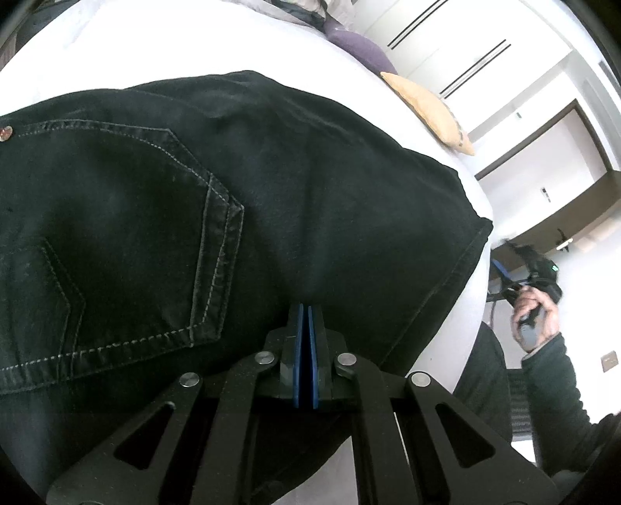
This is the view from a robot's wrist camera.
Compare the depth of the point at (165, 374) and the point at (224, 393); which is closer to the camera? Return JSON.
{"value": "point at (224, 393)"}
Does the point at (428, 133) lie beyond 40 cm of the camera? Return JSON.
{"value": true}
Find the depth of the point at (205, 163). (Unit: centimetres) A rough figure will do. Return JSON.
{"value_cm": 14}
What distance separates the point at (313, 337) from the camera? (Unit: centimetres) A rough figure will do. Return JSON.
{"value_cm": 10}
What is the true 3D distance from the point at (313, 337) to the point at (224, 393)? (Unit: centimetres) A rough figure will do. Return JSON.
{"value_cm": 5}
